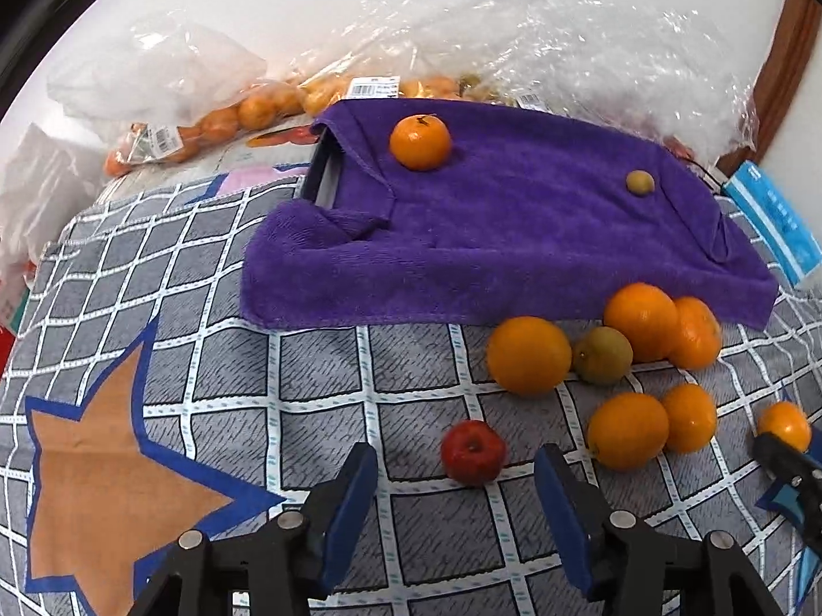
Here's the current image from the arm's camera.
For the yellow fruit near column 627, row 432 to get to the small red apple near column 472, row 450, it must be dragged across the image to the left.
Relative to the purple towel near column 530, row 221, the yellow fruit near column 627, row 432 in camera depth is closer.
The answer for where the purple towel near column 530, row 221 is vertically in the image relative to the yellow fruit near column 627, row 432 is up.
